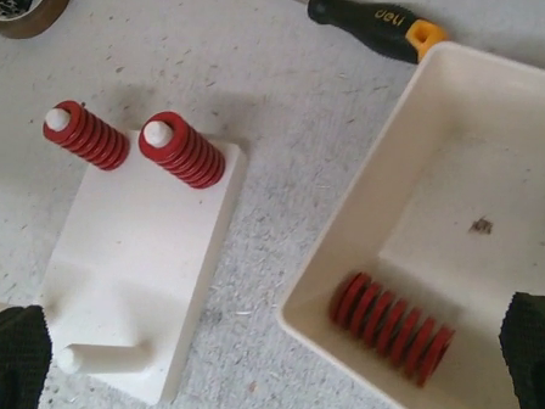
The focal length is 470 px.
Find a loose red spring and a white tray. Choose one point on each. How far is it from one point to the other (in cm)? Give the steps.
Loose red spring: at (392, 325), depth ≈ 21.7 cm
White tray: at (510, 175), depth ≈ 24.4 cm
Offset in the image plane ≈ 9.7 cm
Depth offset = 24.4 - 21.7 = 2.7 cm
Distance = sqrt(offset in the image plane^2 + depth offset^2) = sqrt(9.7^2 + 2.7^2) = 10.1 cm
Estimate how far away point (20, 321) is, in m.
0.086
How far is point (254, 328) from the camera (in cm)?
26.4
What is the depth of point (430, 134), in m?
0.247
